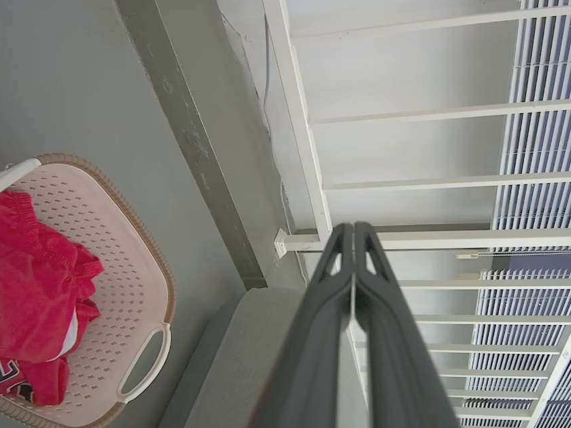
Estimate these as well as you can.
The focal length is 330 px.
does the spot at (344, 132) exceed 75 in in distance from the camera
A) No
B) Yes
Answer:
A)
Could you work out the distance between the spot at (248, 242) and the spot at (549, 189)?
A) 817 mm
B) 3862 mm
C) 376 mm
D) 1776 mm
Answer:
A)
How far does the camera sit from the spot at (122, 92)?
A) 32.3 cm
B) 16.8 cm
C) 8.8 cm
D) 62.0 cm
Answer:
D)
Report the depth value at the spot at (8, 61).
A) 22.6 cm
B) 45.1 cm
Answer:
B)
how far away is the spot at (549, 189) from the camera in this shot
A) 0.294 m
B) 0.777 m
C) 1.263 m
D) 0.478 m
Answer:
B)
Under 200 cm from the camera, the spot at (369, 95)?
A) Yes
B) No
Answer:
A)
